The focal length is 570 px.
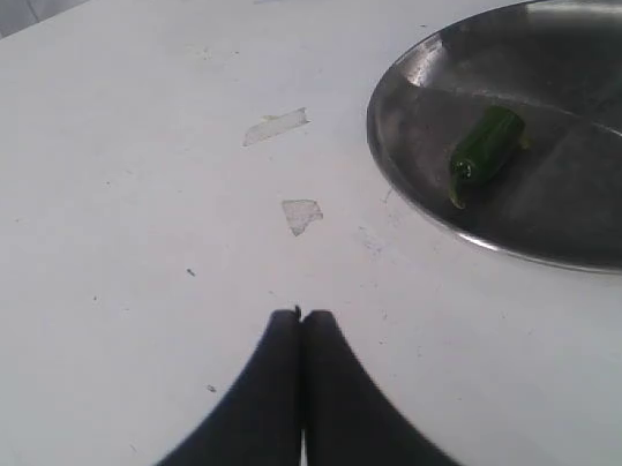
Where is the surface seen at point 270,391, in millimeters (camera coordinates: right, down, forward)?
(-6, 23, 85)

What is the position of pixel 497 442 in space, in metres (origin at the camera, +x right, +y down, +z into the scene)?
(0.069, 0.078, 0.221)

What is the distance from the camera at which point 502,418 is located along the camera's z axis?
227 millimetres

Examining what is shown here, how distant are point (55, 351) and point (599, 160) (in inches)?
12.01

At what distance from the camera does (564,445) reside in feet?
0.708

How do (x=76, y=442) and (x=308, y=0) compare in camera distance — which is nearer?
(x=76, y=442)

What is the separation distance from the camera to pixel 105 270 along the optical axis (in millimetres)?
326

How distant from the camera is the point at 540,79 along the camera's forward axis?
37.8 centimetres

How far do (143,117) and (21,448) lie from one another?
0.268 m

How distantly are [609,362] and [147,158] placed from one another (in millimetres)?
307

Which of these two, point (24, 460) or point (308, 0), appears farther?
point (308, 0)

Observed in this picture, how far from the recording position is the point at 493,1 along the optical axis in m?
0.477

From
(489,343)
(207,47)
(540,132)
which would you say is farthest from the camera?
(207,47)

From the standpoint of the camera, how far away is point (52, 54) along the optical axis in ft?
1.908

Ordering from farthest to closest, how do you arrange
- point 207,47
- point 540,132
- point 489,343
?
point 207,47
point 540,132
point 489,343

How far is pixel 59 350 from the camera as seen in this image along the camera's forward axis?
0.954 feet

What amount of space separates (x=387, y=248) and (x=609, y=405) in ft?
0.388

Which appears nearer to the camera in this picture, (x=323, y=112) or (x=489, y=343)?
(x=489, y=343)

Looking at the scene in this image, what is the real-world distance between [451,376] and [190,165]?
227 millimetres

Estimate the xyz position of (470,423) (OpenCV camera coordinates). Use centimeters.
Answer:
(6.1, 7.3, 22.7)

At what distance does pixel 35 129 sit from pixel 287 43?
22.7 cm

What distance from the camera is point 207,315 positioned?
0.288m

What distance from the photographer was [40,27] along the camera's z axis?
652 millimetres
